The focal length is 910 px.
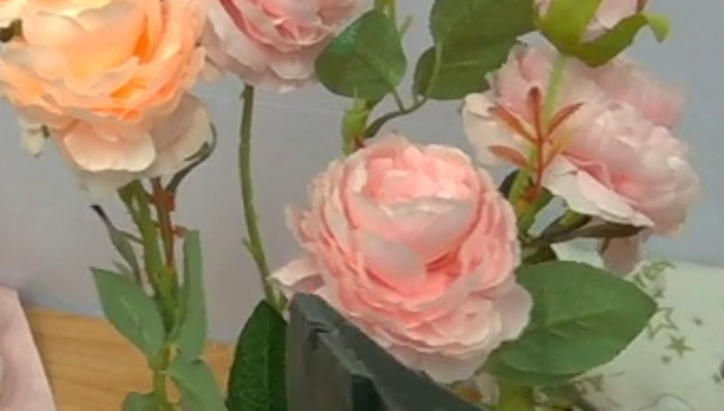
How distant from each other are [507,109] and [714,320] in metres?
0.39

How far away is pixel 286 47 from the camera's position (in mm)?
299

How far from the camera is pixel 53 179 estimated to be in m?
0.70

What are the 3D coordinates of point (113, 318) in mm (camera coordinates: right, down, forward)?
(-93, 42, 330)

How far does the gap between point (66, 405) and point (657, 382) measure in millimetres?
416

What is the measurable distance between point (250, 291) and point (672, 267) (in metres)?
0.30

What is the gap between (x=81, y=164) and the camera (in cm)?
27.0

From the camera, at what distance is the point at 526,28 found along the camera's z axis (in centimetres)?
30.6

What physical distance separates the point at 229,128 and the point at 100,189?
0.37 m

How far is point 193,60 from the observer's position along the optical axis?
278mm

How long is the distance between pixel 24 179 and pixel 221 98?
191 mm

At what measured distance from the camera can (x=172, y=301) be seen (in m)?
0.32

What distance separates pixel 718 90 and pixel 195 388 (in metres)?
0.41

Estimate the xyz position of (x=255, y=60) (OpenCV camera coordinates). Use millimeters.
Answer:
(-36, -48, 298)

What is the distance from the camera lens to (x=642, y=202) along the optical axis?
0.934 feet

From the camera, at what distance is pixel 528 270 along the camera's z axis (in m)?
0.29

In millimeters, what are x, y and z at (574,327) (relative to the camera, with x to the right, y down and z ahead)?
(59, 35, 286)

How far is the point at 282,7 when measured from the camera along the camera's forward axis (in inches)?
11.51
